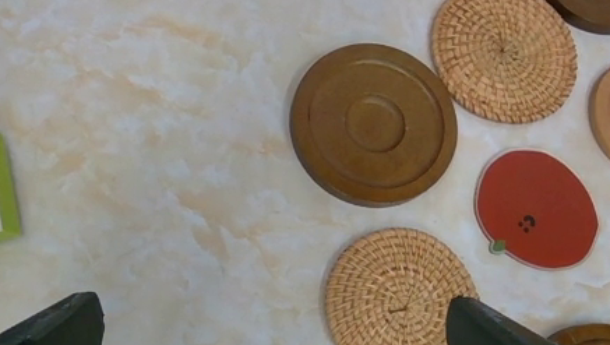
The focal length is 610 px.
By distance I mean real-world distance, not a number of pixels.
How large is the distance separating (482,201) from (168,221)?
203mm

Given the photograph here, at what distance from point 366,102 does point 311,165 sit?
58 millimetres

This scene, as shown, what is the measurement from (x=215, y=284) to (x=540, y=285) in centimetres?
21.0

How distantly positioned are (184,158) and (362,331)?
152 millimetres

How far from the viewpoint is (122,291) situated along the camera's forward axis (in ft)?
1.132

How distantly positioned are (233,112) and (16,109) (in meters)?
0.135

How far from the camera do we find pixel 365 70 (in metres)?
0.408

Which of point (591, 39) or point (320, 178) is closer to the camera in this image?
point (320, 178)

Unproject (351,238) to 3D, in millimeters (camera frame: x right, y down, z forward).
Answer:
(28, 42, 380)

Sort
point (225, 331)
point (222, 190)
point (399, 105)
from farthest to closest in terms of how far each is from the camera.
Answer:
point (399, 105) → point (222, 190) → point (225, 331)

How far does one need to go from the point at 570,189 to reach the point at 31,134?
0.352 m

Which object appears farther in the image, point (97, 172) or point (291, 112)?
point (291, 112)

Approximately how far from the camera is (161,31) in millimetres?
401

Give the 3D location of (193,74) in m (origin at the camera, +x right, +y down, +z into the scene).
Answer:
(-0.073, -0.062, 0.395)

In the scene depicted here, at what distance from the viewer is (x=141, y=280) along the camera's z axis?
0.349 metres

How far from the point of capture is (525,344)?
10.8 centimetres

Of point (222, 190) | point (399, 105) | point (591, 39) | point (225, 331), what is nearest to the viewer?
point (225, 331)

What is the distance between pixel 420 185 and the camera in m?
0.391

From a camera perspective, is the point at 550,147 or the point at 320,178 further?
the point at 550,147

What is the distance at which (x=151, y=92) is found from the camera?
0.386m

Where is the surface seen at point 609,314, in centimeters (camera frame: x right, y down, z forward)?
(19.8, 9.3, 39.6)

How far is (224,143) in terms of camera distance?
385 mm

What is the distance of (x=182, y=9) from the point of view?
40.9 centimetres
